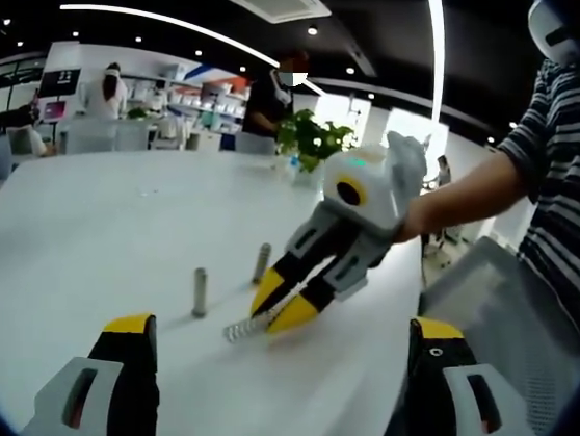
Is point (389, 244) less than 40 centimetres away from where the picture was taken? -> yep
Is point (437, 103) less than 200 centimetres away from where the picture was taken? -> nope
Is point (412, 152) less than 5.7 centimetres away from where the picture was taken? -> nope
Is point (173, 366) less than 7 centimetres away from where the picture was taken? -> nope
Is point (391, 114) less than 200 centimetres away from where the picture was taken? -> nope
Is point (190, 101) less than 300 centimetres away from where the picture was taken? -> nope
